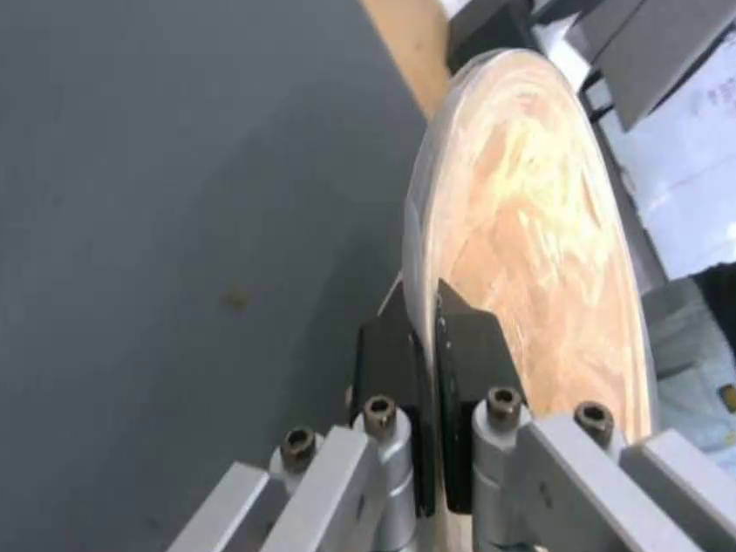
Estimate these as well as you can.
Prompt: Check: pixel x=265, y=412 nearer than 0.4 meters to camera? Answer yes or no.
Response: Yes

Prompt: What's the range from the camera to pixel x=682, y=186? No need to be exact. Tell me briefly.
Response: I'd say 2.32 meters.

Prompt: Along the viewing direction, how far away is pixel x=173, y=316? No need to be exact. Tell me briefly.
Response: Pixel x=173, y=316 sits about 0.14 meters away.

Prompt: how far is it pixel x=682, y=186 to pixel x=173, y=316
No need to be exact. Tell me briefly.
Response: That's roughly 2.89 meters.

